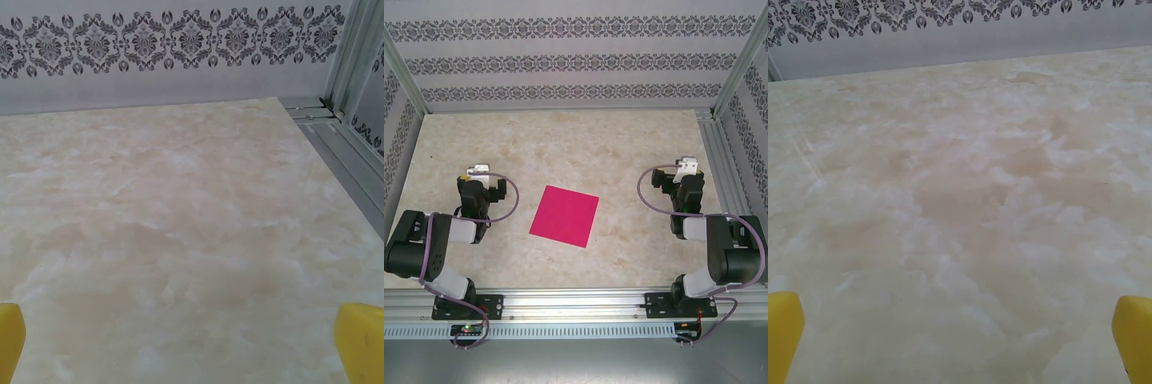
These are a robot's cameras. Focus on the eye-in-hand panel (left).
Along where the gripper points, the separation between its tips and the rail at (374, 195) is 28 cm.
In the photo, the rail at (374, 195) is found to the right of the gripper.
